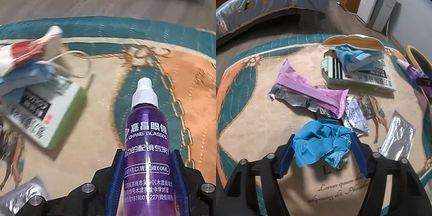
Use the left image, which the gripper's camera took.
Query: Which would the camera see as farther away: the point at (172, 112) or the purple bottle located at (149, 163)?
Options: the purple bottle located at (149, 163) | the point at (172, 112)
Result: the point at (172, 112)
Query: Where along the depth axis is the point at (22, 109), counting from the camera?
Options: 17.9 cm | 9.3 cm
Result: 17.9 cm
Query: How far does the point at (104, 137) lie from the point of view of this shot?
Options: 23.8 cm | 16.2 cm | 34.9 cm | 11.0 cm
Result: 16.2 cm
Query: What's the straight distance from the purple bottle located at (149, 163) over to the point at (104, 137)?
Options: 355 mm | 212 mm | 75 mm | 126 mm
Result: 75 mm
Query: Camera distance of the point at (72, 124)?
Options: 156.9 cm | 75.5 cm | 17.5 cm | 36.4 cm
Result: 17.5 cm
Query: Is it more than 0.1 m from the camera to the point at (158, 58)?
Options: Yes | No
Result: Yes
